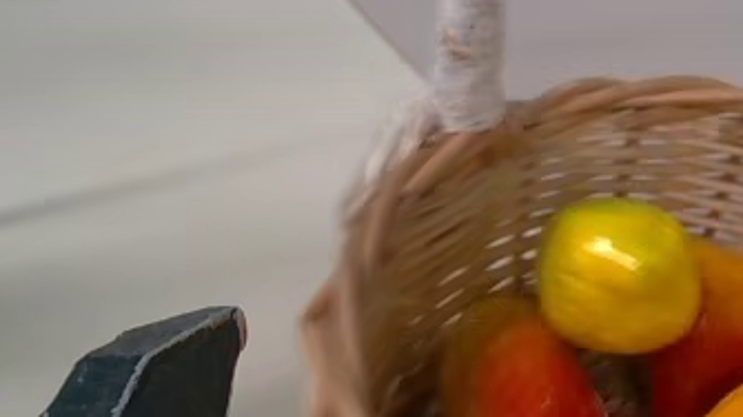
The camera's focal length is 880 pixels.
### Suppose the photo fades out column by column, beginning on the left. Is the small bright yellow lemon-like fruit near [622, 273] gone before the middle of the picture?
no

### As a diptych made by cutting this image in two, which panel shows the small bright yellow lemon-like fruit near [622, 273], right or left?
right

